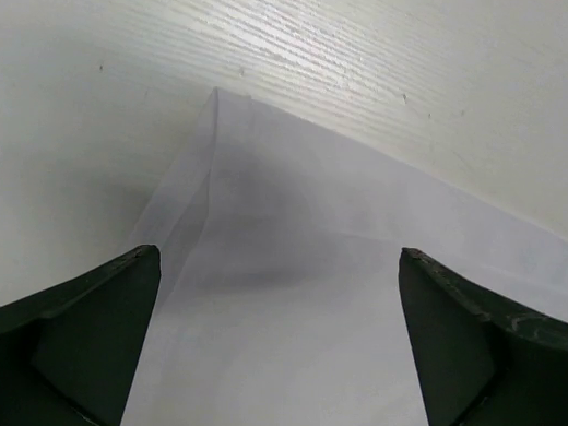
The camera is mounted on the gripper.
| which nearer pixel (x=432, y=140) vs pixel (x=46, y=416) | pixel (x=46, y=416) |
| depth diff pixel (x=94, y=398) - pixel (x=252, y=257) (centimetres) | -15 |
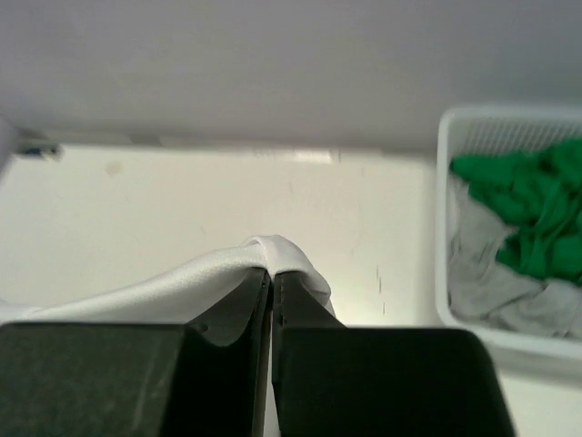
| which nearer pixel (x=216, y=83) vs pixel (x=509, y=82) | pixel (x=509, y=82) |
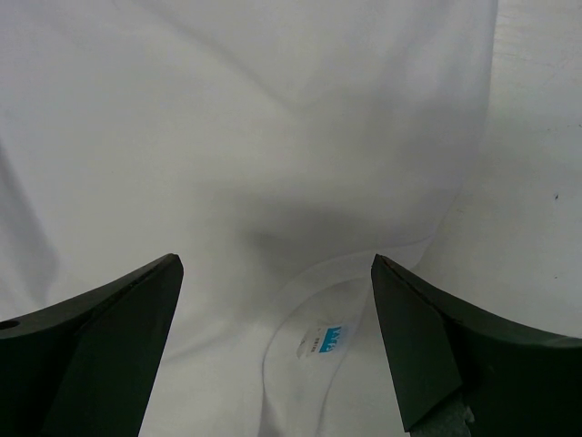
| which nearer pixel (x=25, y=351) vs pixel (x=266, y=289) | pixel (x=25, y=351) |
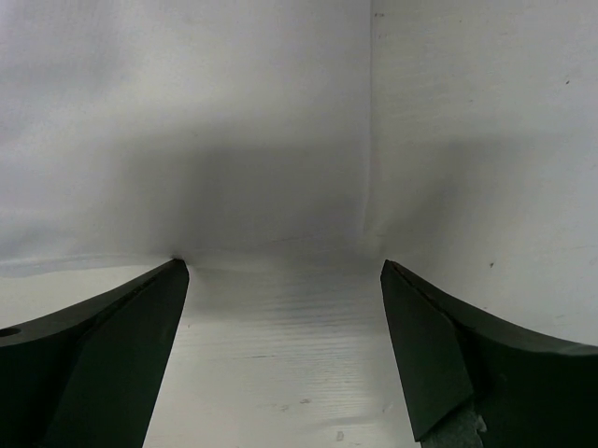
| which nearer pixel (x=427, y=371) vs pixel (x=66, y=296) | pixel (x=427, y=371) |
